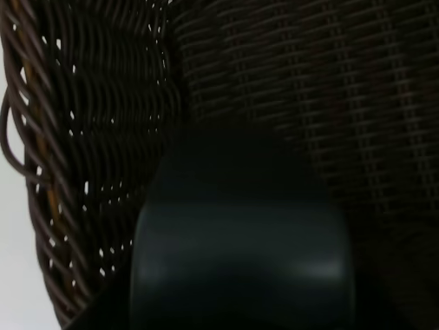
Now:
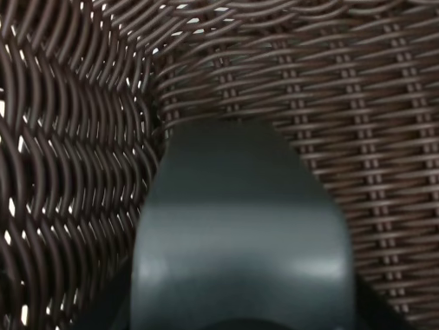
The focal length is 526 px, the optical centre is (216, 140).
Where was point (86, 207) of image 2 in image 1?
[124, 122]
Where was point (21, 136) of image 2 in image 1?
[74, 65]
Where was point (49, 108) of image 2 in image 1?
[91, 47]
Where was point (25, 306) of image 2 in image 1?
[87, 182]
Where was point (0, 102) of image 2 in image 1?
[58, 40]
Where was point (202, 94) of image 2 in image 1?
[210, 34]
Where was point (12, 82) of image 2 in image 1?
[65, 26]
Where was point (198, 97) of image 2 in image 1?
[206, 37]
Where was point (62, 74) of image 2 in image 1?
[99, 22]
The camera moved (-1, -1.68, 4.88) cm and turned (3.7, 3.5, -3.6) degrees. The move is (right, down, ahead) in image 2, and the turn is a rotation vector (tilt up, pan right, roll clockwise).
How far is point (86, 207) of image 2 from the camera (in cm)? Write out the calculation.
In image 1: (124, 122)
Lens distortion: small
Corrected for the turn = (124, 122) rotated by (-3.7, -3.5, 3.6) degrees = (91, 149)
Parallax in y = 149 - 207 = -58 px
Pixels from centre = 149 - 140 = 9 px
Depth = (focal length * move down - pixels from centre * move ahead) / parallax = (526 * (-1.68) - 9 * 4.88) / (-58) = (-883.68 - 43.92) / (-58) = -927.6 / (-58) = 16.0 cm
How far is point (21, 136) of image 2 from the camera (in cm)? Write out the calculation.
In image 1: (74, 65)
Lens distortion: small
Corrected for the turn = (74, 65) rotated by (-3.7, -3.5, 3.6) degrees = (44, 88)
Parallax in y = 88 - 136 = -48 px
Pixels from centre = 88 - 140 = -52 px
Depth = (focal length * move down - pixels from centre * move ahead) / parallax = (526 * (-1.68) - (-52) * 4.88) / (-48) = (-883.68 - (-253.76)) / (-48) = -629.92 / (-48) = 13.1 cm
